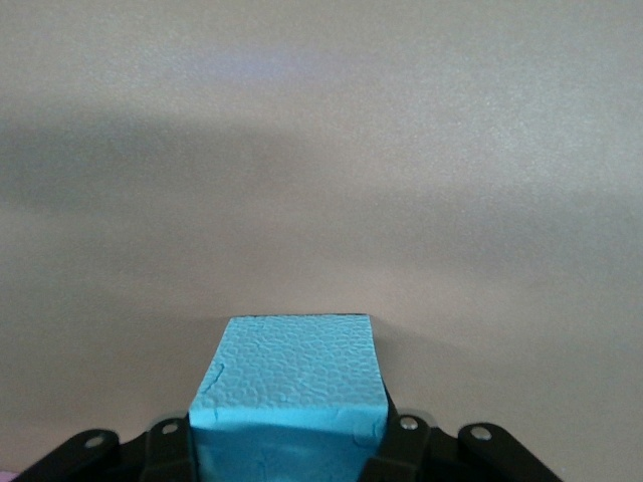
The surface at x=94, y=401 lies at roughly 0.178 meters from the camera.
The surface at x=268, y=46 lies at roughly 0.143 meters from the camera.
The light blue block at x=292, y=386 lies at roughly 0.118 meters from the camera.
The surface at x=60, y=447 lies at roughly 0.102 meters from the camera.
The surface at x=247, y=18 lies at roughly 0.140 meters from the camera.
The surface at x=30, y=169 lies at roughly 0.154 meters from the camera.
